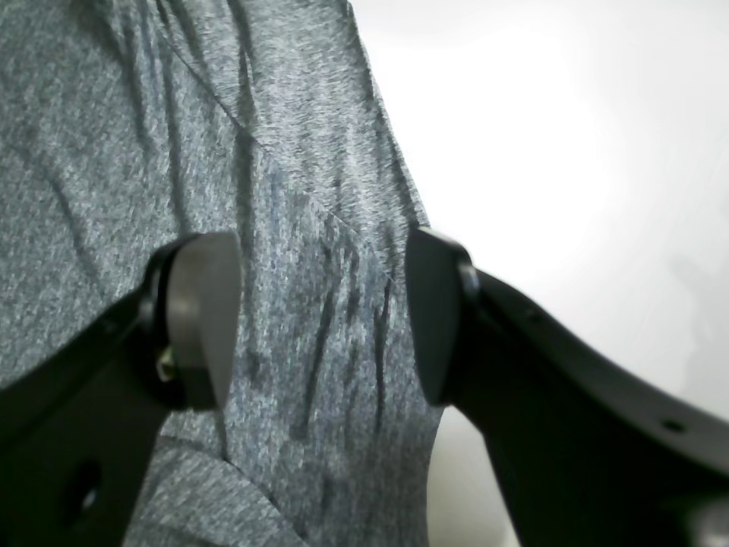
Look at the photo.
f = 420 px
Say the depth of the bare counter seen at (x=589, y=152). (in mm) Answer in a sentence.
The bare counter seen at (x=589, y=152) has a depth from the camera of 303 millimetres.
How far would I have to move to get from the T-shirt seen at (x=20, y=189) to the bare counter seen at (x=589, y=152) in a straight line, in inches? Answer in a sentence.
The estimated distance from the bare counter seen at (x=589, y=152) to the T-shirt seen at (x=20, y=189) is 14.4 inches.
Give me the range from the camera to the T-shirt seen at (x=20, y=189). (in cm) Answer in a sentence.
In camera coordinates, the T-shirt seen at (x=20, y=189) has a depth of 22.4 centimetres.
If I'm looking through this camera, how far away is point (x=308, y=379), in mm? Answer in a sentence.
The camera sees point (x=308, y=379) at a depth of 252 millimetres.
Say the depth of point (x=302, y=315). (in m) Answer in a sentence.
Point (x=302, y=315) appears at a camera distance of 0.255 metres.
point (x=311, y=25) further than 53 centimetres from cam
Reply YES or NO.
NO
